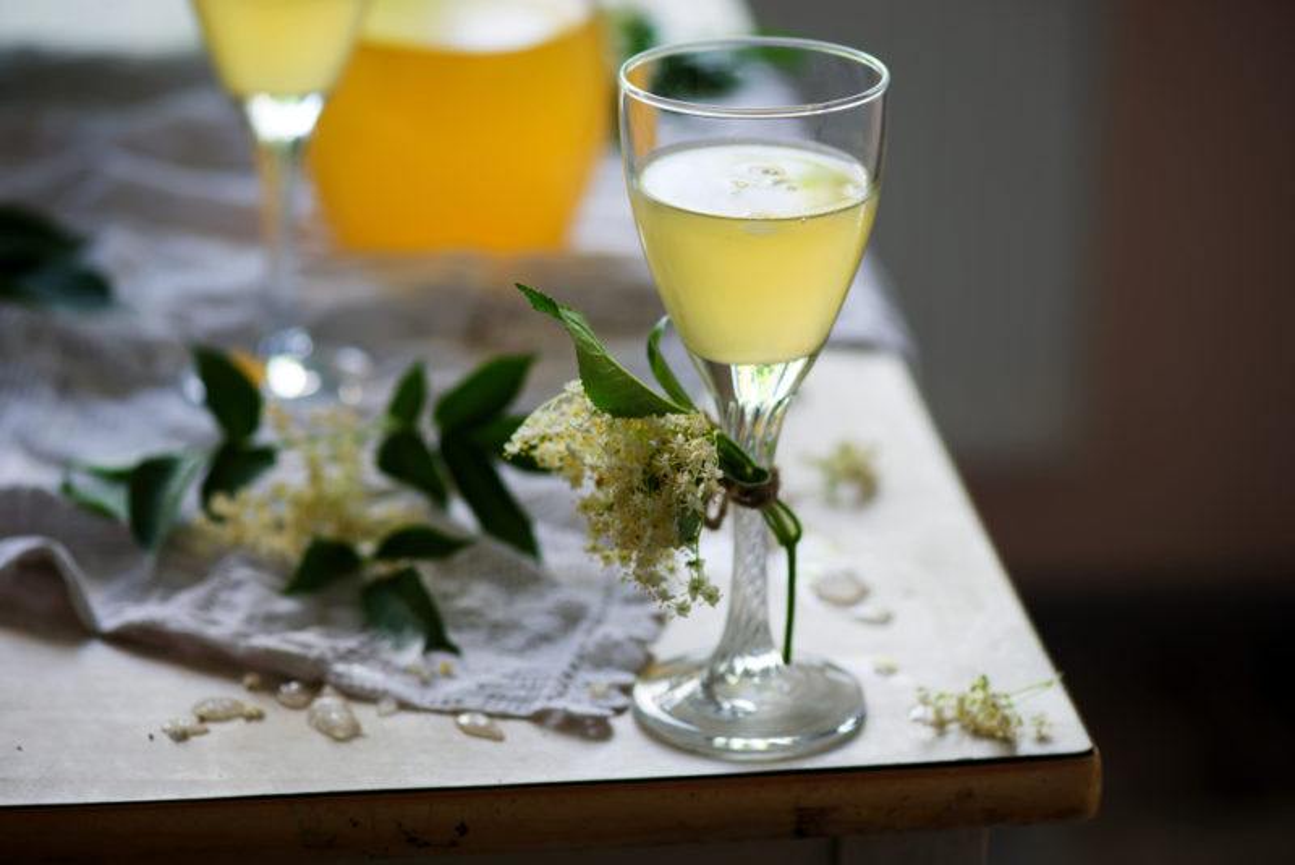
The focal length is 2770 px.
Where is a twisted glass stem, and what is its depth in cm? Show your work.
Position in the image: (750, 579)
Opposite edges: (740, 711), (756, 365)
Size in the image = √((756 − 740)² + (711 − 365)²) = 346 px
Real size ≈ 8.8 cm
Distance from the camera = focal length × real size / size in the image = 2770 × 8.8 / 346 = 70.5 cm
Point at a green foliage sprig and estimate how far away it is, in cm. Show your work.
Position in the image: (394, 457)
Opposite edges: (63, 480), (526, 467)
Size in the image = √((526 − 63)² + (480 − 467)²) = 463 px
Real size ≈ 13.6 cm
Distance from the camera = focal length × real size / size in the image = 2770 × 13.6 / 463 = 81.4 cm
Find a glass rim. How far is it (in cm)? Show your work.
Position in the image: (753, 110)
Opposite edges: (617, 78), (889, 78)
Size in the image = 889 − 617 = 272 px
Real size ≈ 6.4 cm
Distance from the camera = focal length × real size / size in the image = 2770 × 6.4 / 272 = 65.2 cm
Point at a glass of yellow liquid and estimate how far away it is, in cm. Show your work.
Position in the image: (751, 324)
Opposite edges: (747, 757), (756, 38)
Size in the image = √((756 − 747)² + (757 − 38)²) = 719 px
Real size ≈ 17.1 cm
Distance from the camera = focal length × real size / size in the image = 2770 × 17.1 / 719 = 65.9 cm
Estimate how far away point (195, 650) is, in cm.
74.0
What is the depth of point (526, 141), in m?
0.950
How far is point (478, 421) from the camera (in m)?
0.817
